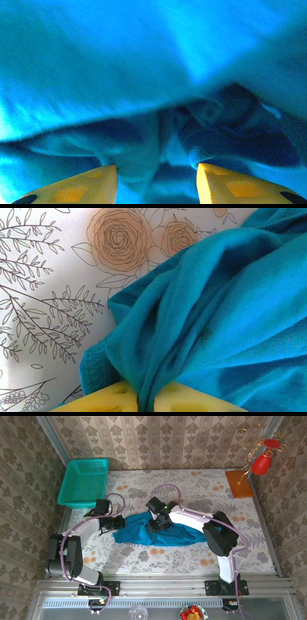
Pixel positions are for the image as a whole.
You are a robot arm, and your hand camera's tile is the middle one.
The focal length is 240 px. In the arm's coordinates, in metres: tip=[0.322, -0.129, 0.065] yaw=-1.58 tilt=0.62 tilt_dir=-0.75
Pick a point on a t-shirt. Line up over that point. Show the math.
T-shirt: pixel (236, 309)
Going straight down, the gripper lands at: (108, 361)
Error right in the image ≈ 0.025 m
Error up in the image ≈ 0.031 m
Image right, in the arm's axes = (cos(yaw), sin(yaw)) = (cos(-1.58), sin(-1.58)) = (-0.009, -1.000)
Image up, in the arm's axes = (-sin(yaw), cos(yaw)) = (1.000, -0.009)
Move = error right * image right + error up * image up = 0.025 * (-0.009, -1.000) + 0.031 * (1.000, -0.009) = (0.031, -0.025) m
Target = tip + move = (0.322, -0.129) + (0.031, -0.025) = (0.353, -0.154) m
Length of the move = sqrt(0.031^2 + (-0.025)^2) = 0.040 m
Lined up to begin with (within 0.02 m)? 0.040 >= 0.02, so no
